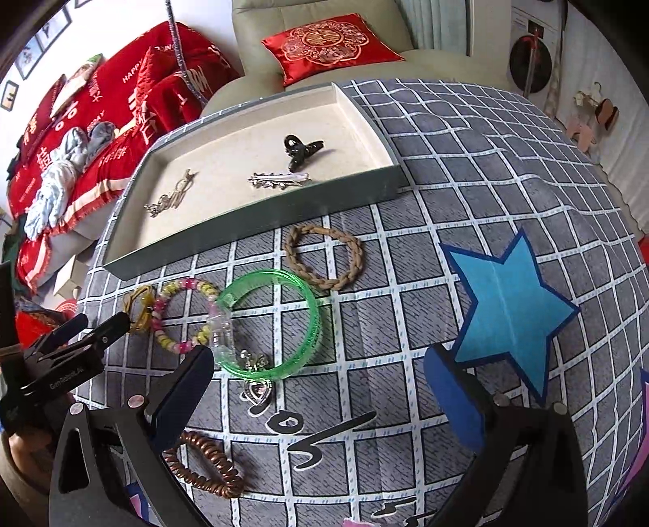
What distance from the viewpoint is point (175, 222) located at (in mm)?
226

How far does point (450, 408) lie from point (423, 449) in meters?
0.061

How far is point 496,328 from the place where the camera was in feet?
0.421

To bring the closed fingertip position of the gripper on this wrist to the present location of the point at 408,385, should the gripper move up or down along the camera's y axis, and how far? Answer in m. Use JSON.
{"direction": "down", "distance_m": 0.026}

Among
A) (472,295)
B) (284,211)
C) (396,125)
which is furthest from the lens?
(396,125)

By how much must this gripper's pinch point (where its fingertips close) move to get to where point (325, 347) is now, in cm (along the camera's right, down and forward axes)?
(0.3, 0.6, 1.7)

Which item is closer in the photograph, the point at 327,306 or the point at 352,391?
the point at 352,391

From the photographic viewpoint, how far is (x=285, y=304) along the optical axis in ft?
0.541

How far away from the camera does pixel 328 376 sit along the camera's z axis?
0.139m

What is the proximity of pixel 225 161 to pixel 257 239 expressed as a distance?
13.6 cm

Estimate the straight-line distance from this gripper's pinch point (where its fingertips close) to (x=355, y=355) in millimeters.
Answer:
26

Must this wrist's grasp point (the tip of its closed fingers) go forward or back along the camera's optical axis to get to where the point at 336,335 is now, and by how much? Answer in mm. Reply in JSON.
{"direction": "forward", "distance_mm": 19}

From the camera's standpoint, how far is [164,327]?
6.92 inches

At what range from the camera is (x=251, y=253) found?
7.45 inches

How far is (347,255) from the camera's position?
17.3 centimetres

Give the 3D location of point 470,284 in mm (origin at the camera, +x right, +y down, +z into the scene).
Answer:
(102, 5, 145)

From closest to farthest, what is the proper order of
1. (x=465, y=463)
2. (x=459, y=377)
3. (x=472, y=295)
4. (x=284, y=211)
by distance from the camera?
(x=459, y=377)
(x=465, y=463)
(x=472, y=295)
(x=284, y=211)

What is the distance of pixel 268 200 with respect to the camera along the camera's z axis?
0.545 ft

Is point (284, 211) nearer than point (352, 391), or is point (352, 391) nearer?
point (352, 391)

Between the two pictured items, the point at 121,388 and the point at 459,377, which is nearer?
the point at 459,377

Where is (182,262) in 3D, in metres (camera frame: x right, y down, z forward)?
(-0.122, -0.013, 0.202)

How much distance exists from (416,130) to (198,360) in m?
0.288

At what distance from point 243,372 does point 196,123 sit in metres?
0.445

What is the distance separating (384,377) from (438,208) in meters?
0.132

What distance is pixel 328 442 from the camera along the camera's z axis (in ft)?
0.395

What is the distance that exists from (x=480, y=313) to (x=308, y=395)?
0.120 metres

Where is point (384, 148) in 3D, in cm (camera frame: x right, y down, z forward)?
(5.4, -10.3, 17.7)
